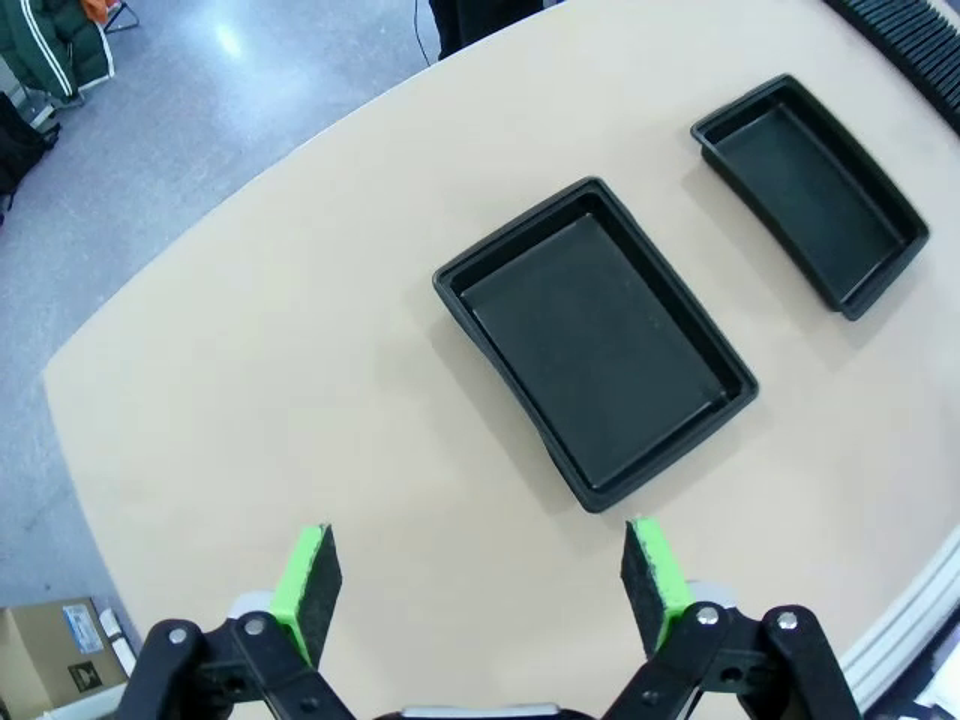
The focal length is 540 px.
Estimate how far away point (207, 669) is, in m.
0.082
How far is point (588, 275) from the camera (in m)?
0.371
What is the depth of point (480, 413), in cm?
36.1
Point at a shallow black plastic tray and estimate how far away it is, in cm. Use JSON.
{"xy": [615, 360], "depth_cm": 35.8}
